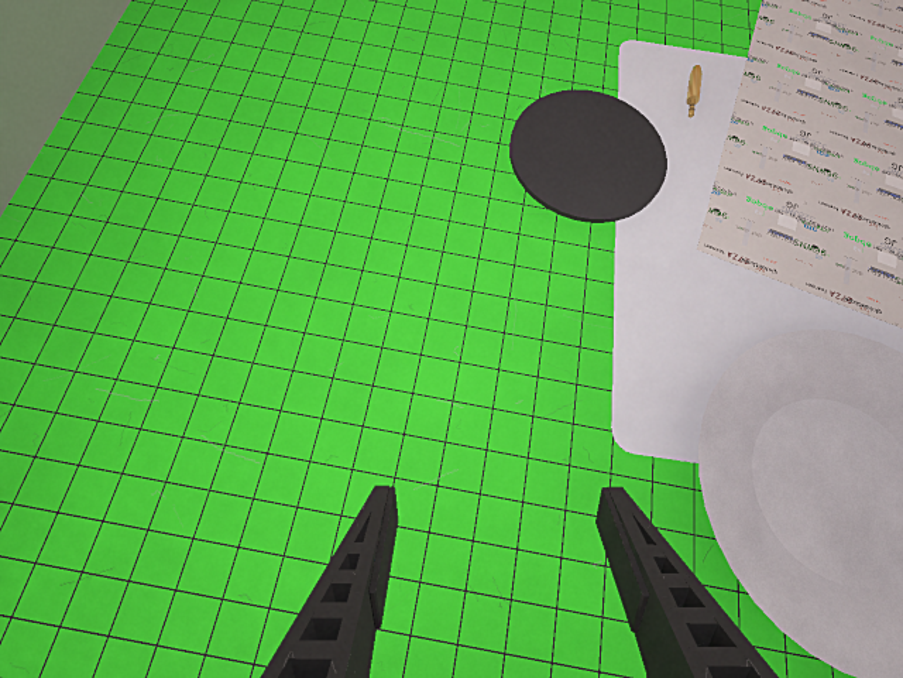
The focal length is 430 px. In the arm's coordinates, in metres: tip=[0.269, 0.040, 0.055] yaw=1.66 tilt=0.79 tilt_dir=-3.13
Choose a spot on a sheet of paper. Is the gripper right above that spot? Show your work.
Sheet of paper: at (817, 156)
Spot straight below the gripper: (471, 495)
Offset right in the image ~ 0.232 m
Offset up in the image ~ 0.214 m
Image right, in the arm's axes = (cos(yaw), sin(yaw)) = (cos(1.66), sin(1.66)) = (-0.089, 0.996)
Image up, in the arm's axes = (-sin(yaw), cos(yaw)) = (-0.996, -0.089)
Move = offset right * image right + offset up * image up = 0.232 * (-0.089, 0.996) + 0.214 * (-0.996, -0.089) = (-0.234, 0.212) m
Target = tip + move = (0.269, 0.040) + (-0.234, 0.212) = (0.035, 0.252) m
Distance to move = sqrt((-0.234)**2 + 0.212**2) = 0.316 m
Lined up (within 0.02 m)? 0.316 >= 0.02, so no
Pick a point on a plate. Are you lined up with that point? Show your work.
Plate: at (813, 492)
Spot straight below the gripper: (471, 495)
Offset right in the image ~ 0.170 m
Offset up in the image ~ 0.003 m
Image right, in the arm's axes = (cos(yaw), sin(yaw)) = (cos(1.66), sin(1.66)) = (-0.089, 0.996)
Image up, in the arm's axes = (-sin(yaw), cos(yaw)) = (-0.996, -0.089)
Move = offset right * image right + offset up * image up = 0.170 * (-0.089, 0.996) + 0.003 * (-0.996, -0.089) = (-0.018, 0.169) m
Target = tip + move = (0.269, 0.040) + (-0.018, 0.169) = (0.251, 0.209) m
Distance to move = sqrt((-0.018)**2 + 0.169**2) = 0.170 m
Lined up (within 0.02 m)? 0.170 >= 0.02, so no
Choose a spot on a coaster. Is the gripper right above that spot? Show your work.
Coaster: at (587, 156)
Spot straight below the gripper: (471, 495)
Offset right in the image ~ 0.074 m
Offset up in the image ~ 0.202 m
Image right, in the arm's axes = (cos(yaw), sin(yaw)) = (cos(1.66), sin(1.66)) = (-0.089, 0.996)
Image up, in the arm's axes = (-sin(yaw), cos(yaw)) = (-0.996, -0.089)
Move = offset right * image right + offset up * image up = 0.074 * (-0.089, 0.996) + 0.202 * (-0.996, -0.089) = (-0.208, 0.056) m
Target = tip + move = (0.269, 0.040) + (-0.208, 0.056) = (0.061, 0.096) m
Distance to move = sqrt((-0.208)**2 + 0.056**2) = 0.215 m
Lined up (within 0.02 m)? 0.215 >= 0.02, so no
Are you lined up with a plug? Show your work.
Plug: at (694, 89)
Spot straight below the gripper: (471, 495)
Offset right in the image ~ 0.152 m
Offset up in the image ~ 0.258 m
Image right, in the arm's axes = (cos(yaw), sin(yaw)) = (cos(1.66), sin(1.66)) = (-0.089, 0.996)
Image up, in the arm's axes = (-sin(yaw), cos(yaw)) = (-0.996, -0.089)
Move = offset right * image right + offset up * image up = 0.152 * (-0.089, 0.996) + 0.258 * (-0.996, -0.089) = (-0.270, 0.128) m
Target = tip + move = (0.269, 0.040) + (-0.270, 0.128) = (-0.001, 0.168) m
Distance to move = sqrt((-0.270)**2 + 0.128**2) = 0.299 m
Lined up (within 0.02 m)? 0.299 >= 0.02, so no
